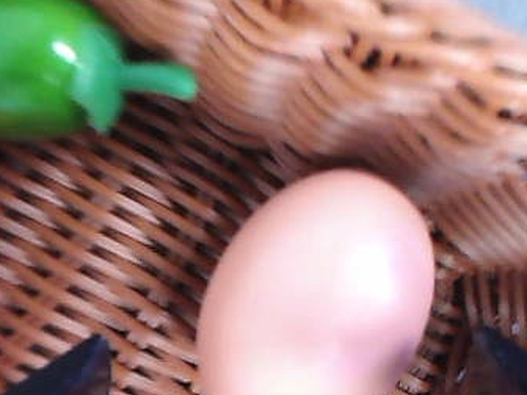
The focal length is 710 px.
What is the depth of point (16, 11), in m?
0.135
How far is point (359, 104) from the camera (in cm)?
13.5
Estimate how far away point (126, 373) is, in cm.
17.2
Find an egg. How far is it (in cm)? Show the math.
Position in the image: (319, 295)
Opposite edges: (218, 263), (412, 359)
Size in pixels = √((412 − 218)² + (359 − 263)²) = 216 px
Real size ≈ 4.3 cm
Depth = focal length × real size ÷ size in pixels = 710 × 4.3 ÷ 216 = 14.1 cm
